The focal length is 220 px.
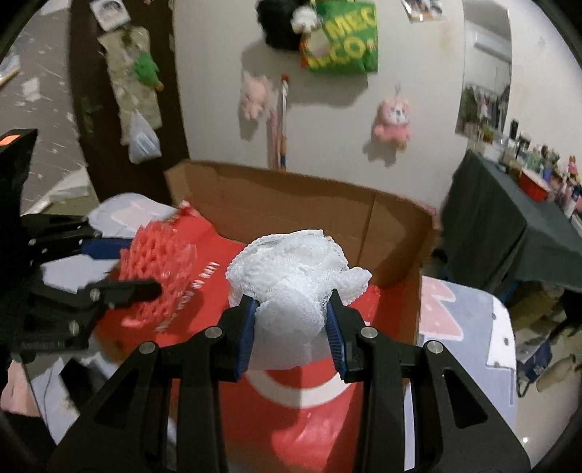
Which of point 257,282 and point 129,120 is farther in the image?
point 129,120

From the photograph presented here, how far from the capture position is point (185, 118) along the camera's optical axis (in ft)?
4.580

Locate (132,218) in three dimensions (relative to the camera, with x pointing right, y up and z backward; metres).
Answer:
(-0.368, 0.031, -0.434)

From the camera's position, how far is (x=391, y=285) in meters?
0.283

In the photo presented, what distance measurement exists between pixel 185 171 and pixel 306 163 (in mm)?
1058

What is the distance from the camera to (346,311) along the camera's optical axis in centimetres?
9.0

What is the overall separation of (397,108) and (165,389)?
1.142 meters

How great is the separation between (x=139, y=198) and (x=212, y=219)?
31.2 centimetres

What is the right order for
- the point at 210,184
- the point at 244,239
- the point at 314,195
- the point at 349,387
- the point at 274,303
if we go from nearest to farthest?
1. the point at 274,303
2. the point at 349,387
3. the point at 314,195
4. the point at 210,184
5. the point at 244,239

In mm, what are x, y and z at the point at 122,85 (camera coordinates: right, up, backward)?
(-946, 833, -800)

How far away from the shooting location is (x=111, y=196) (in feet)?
3.323

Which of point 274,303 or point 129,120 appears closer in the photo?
point 274,303

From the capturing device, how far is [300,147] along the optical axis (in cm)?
124.5

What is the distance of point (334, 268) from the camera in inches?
4.42

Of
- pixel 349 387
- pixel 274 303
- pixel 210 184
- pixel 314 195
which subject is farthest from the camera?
pixel 210 184

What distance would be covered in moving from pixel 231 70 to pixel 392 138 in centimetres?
99.6

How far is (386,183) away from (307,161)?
48.0cm

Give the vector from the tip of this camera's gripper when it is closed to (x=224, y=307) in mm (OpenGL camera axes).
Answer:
(-85, -62, -145)

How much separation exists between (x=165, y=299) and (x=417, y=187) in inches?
50.62

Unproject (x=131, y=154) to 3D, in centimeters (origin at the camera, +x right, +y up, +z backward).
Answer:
(-94.2, 46.5, -104.5)

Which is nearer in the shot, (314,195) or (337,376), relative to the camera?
(337,376)

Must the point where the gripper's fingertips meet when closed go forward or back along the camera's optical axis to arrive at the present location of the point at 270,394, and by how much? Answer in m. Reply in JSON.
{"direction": "forward", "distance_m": 0.060}

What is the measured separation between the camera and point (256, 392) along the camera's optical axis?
0.624 feet

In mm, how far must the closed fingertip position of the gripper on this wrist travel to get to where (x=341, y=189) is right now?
149

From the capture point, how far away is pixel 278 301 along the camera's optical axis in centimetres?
9.2

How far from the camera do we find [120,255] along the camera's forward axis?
0.444 ft

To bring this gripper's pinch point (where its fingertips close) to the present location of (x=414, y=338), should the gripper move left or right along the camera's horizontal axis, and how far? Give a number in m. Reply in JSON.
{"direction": "right", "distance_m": 0.110}
